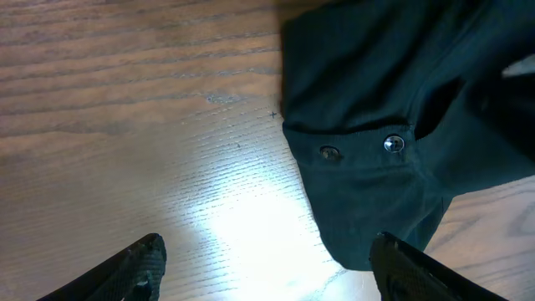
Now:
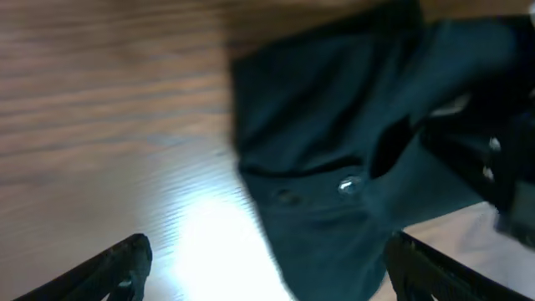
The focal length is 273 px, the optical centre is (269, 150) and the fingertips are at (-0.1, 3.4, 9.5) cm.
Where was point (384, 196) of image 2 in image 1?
[431, 159]
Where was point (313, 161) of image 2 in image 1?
[358, 120]
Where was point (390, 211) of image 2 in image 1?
[439, 175]
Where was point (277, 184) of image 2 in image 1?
[319, 141]
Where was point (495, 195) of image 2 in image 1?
out of view
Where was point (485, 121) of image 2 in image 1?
out of view
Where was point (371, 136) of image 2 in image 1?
[418, 96]
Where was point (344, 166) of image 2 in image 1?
[389, 125]
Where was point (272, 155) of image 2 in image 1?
[317, 114]
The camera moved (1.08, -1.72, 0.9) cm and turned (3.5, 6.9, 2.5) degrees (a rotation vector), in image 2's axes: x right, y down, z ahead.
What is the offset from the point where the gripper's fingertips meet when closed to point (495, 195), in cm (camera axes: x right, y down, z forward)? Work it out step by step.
Same point in image 1: out of view, so can't triangulate
Depth by eye: about 17.1 cm
Right of the camera: about 14.4 cm
Down from the camera: about 2.8 cm
From the fingertips = (right, down, depth) - fingertips = (14.4, 2.8, 17.1) - (-0.1, 3.4, 9.5) = (14.5, -0.6, 7.6) cm
Would the fingertips close on that exact spot? no
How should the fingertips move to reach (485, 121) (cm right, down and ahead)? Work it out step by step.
Same point in image 1: out of view, so can't triangulate
Depth by eye: about 16.8 cm
Right of the camera: about 13.5 cm
Down from the camera: about -1.8 cm
From the fingertips = (right, down, depth) - fingertips = (13.5, -1.8, 16.8) - (-0.1, 3.4, 9.5) = (13.6, -5.2, 7.3) cm
Would the fingertips close on that exact spot? no
